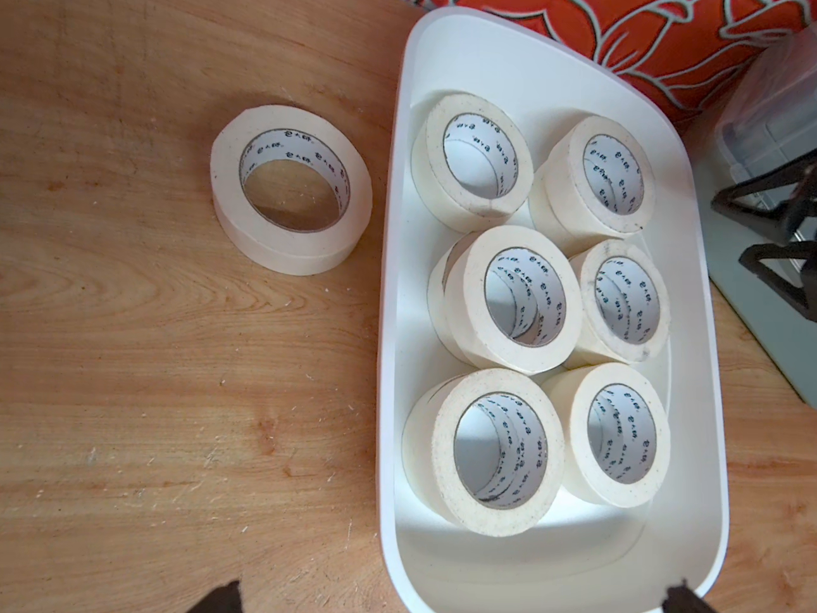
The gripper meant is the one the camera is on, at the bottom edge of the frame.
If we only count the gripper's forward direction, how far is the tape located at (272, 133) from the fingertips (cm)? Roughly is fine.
~30 cm

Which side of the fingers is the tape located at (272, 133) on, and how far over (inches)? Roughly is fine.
5 in to the left

